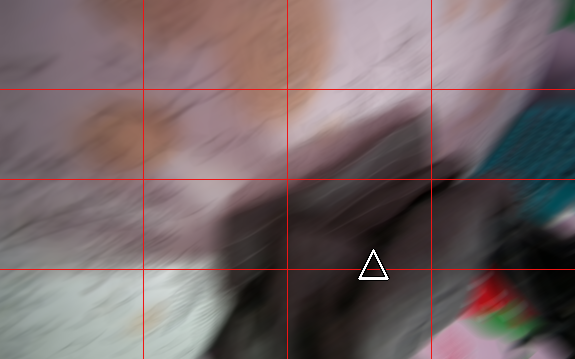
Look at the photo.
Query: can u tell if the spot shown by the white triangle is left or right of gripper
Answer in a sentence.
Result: I'm going with right.
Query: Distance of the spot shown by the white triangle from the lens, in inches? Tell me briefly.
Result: Maybe 4.3 inches.
